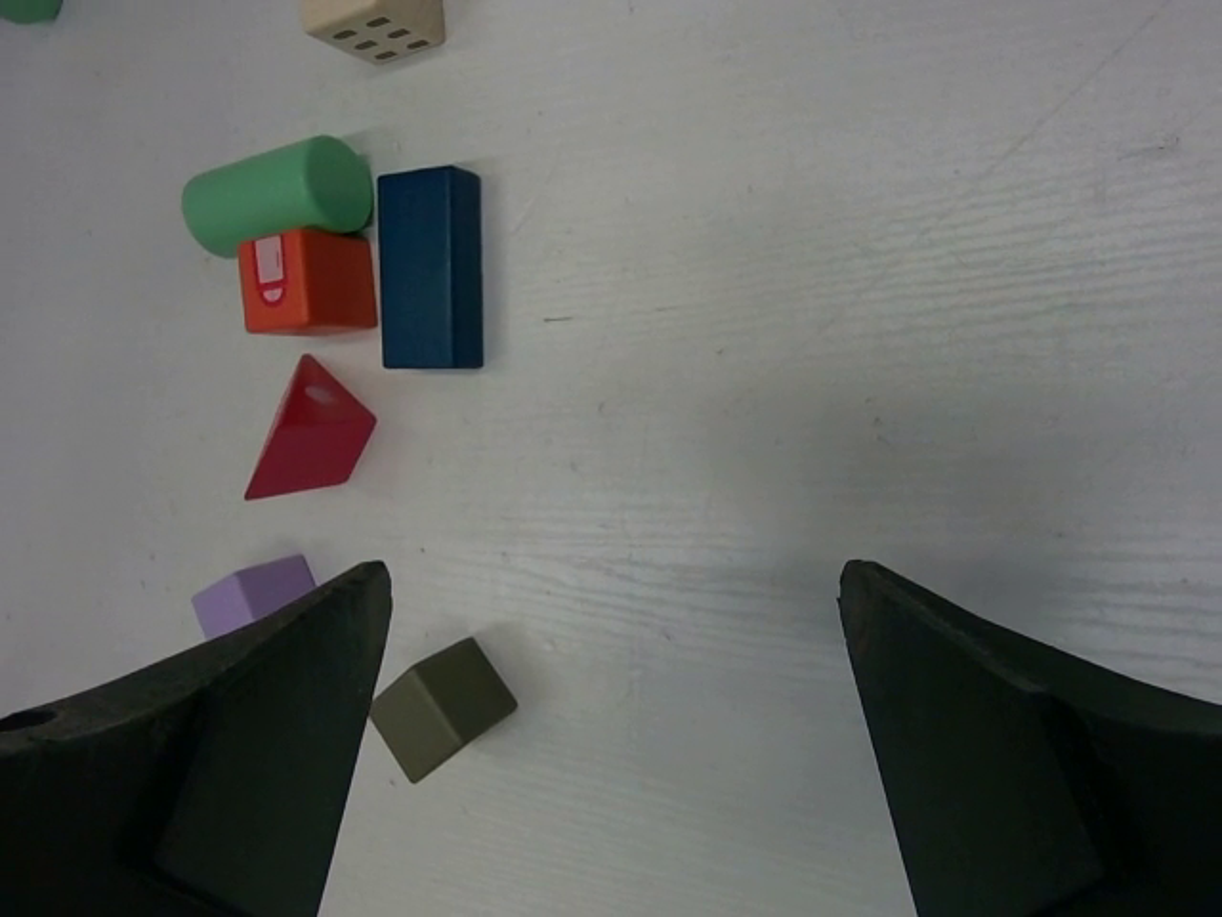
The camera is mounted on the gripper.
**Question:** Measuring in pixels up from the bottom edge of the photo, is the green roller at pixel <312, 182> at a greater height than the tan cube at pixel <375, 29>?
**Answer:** no

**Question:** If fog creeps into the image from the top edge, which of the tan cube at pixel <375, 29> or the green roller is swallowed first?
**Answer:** the tan cube

